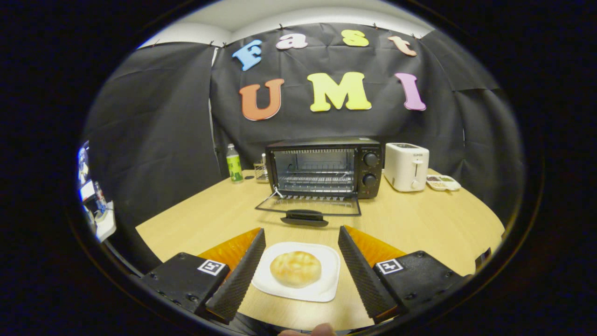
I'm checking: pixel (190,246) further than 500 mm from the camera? No.
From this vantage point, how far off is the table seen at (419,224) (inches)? ~10.5 in.
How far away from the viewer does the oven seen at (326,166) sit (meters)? ~0.652 m.
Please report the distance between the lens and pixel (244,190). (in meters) ~0.577 m.
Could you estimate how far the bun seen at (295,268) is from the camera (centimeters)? ~16.9 cm.
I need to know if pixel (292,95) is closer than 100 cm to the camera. Yes.
